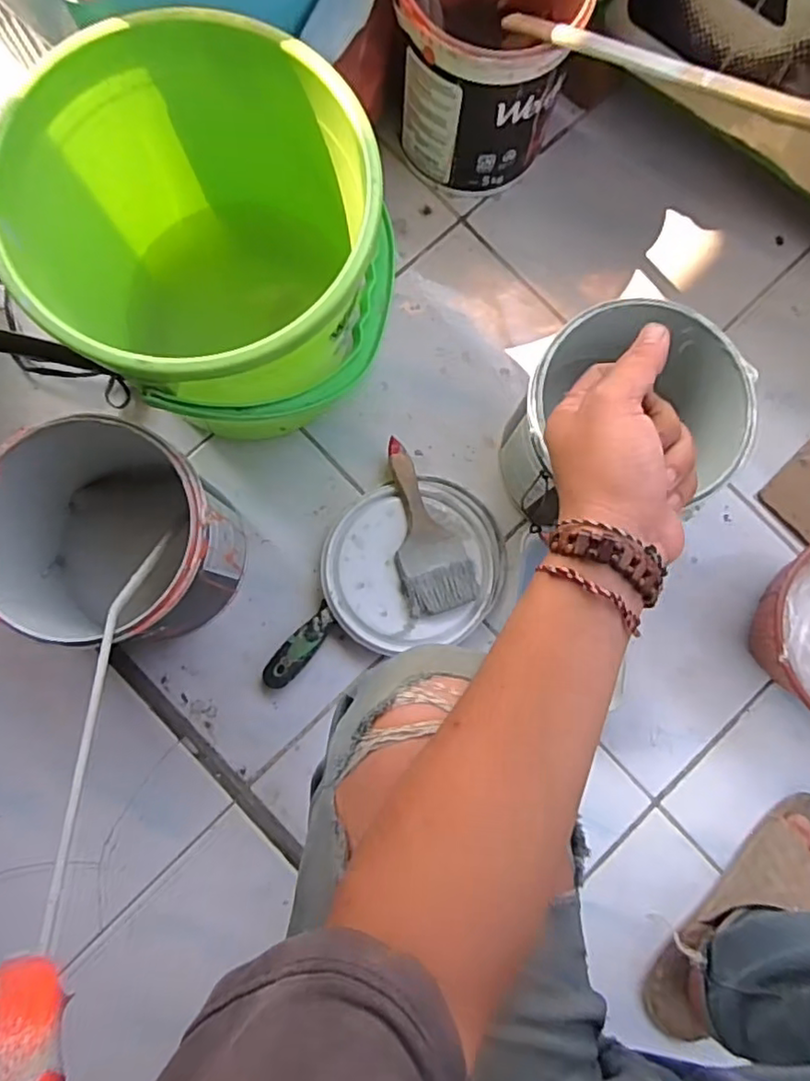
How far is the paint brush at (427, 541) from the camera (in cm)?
62.1
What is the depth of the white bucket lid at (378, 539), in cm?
63.0
